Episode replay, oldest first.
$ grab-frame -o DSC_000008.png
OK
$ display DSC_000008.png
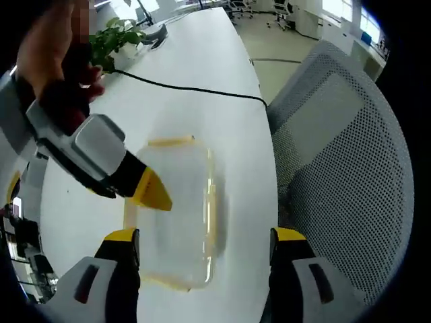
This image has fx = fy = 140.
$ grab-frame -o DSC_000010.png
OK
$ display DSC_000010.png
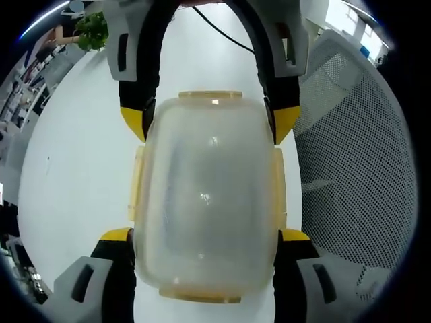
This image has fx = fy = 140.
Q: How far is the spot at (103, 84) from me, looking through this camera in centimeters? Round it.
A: 30 cm
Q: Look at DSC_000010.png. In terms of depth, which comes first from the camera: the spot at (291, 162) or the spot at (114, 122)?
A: the spot at (291, 162)
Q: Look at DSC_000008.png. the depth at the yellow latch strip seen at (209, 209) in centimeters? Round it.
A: 21 cm
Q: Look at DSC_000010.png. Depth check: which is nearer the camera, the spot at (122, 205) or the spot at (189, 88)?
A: the spot at (122, 205)
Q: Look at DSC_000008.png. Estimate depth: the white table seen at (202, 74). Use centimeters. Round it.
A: 33 cm
